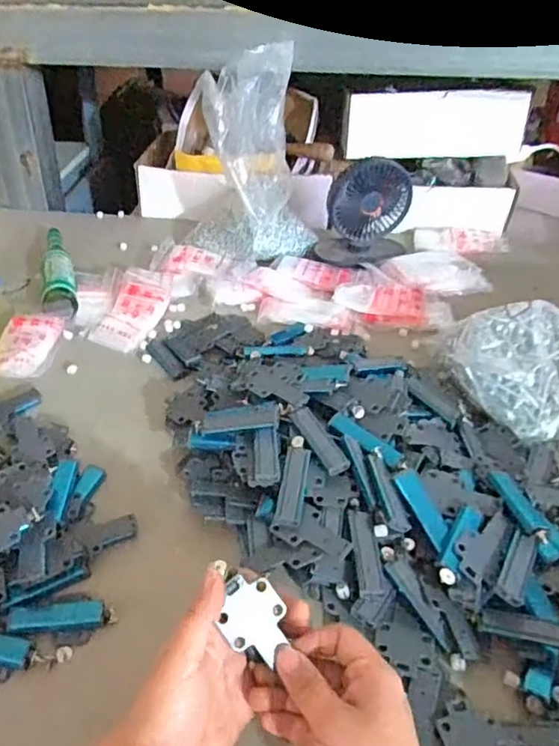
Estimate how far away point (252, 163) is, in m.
0.80
